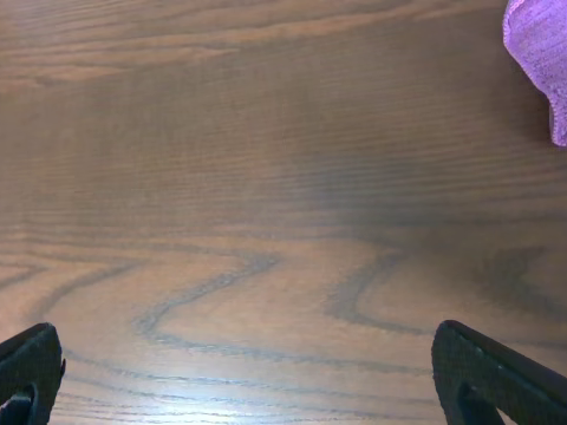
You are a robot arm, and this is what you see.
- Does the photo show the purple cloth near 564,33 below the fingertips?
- No.
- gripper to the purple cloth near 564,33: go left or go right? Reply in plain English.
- To reach the purple cloth near 564,33, the hand has to go right.
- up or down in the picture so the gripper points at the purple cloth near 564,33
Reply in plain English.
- Per the wrist feed, pointing the jaws at the purple cloth near 564,33 needs a move up.
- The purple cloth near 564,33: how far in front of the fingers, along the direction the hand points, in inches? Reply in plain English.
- Along where the gripper points, the separation between its tips and the purple cloth near 564,33 is 7.8 inches.
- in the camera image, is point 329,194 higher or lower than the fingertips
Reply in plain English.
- In the camera image, point 329,194 appears higher than the fingertips.
